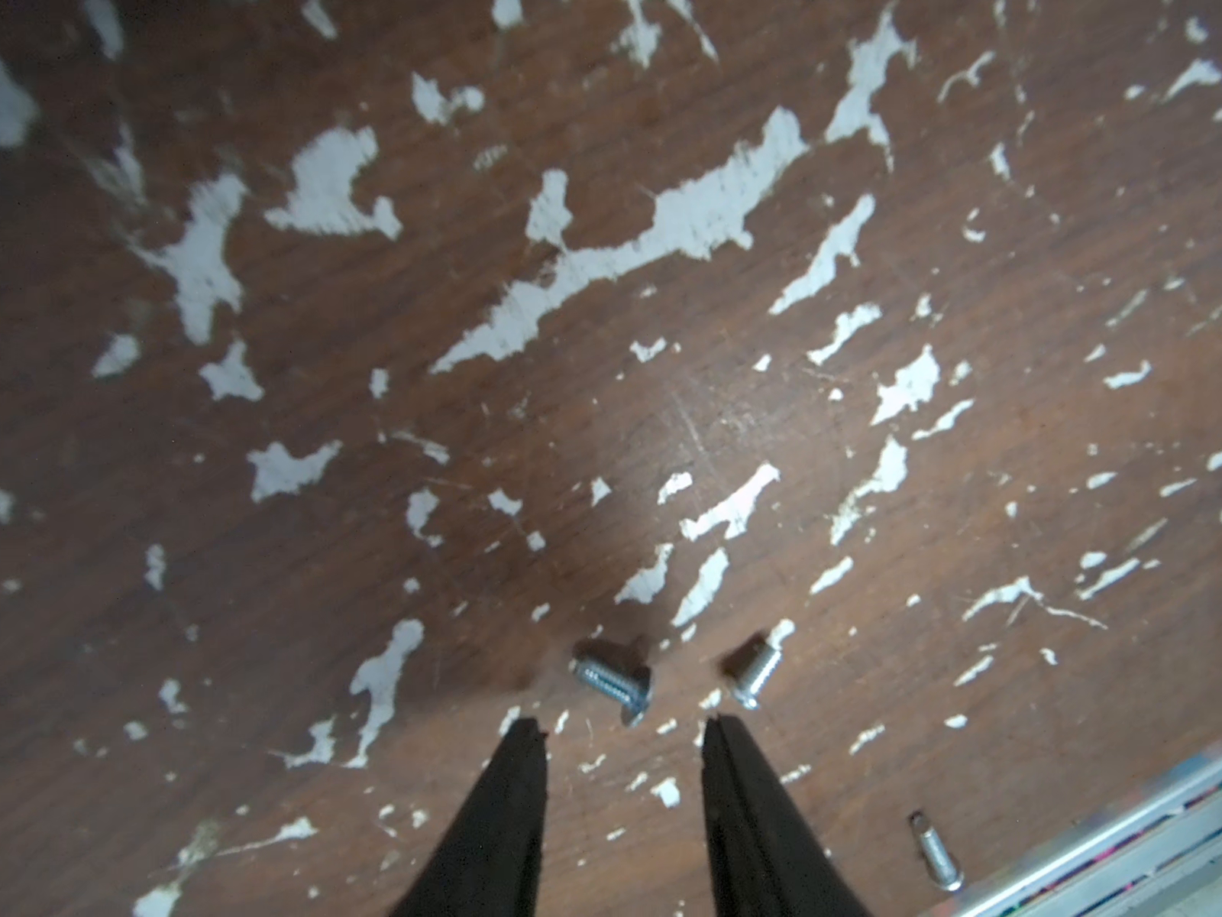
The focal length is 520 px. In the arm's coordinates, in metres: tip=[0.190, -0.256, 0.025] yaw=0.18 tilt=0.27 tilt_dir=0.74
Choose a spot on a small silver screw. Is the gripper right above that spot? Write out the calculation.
Small silver screw: at (757, 673)
Going straight down, the gripper lands at: (607, 702)
Gap right in the picture: about 0.033 m
Gap up in the picture: about 0.001 m
Picture right, in the arm's axes = (cos(yaw), sin(yaw)) = (cos(0.18), sin(0.18)) = (0.984, 0.179)
Picture up, in the arm's axes = (-sin(yaw), cos(yaw)) = (-0.179, 0.984)
Move = gap right * picture right + gap up * picture up = 0.033 * (0.984, 0.179) + 0.001 * (-0.179, 0.984) = (0.032, 0.007) m
New position = tip + move = (0.190, -0.256) + (0.032, 0.007) = (0.222, -0.249) m
Distance to move = sqrt(0.032^2 + 0.007^2) = 0.033 m
Lined up (within 0.02 m)? 0.033 >= 0.02, so no
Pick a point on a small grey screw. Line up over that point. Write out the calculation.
Small grey screw: at (945, 873)
Going straight down, the gripper lands at: (607, 702)
Gap right in the picture: about 0.099 m
Gap up in the picture: about -0.080 m
Picture right, in the arm's axes = (cos(yaw), sin(yaw)) = (cos(0.18), sin(0.18)) = (0.984, 0.179)
Picture up, in the arm's axes = (-sin(yaw), cos(yaw)) = (-0.179, 0.984)
Move = gap right * picture right + gap up * picture up = 0.099 * (0.984, 0.179) + (-0.080) * (-0.179, 0.984) = (0.112, -0.061) m
New position = tip + move = (0.190, -0.256) + (0.112, -0.061) = (0.302, -0.317) m
Distance to move = sqrt(0.112^2 + (-0.061)^2) = 0.128 m
Lined up before the move (within 0.02 m)? 0.128 >= 0.02, so no
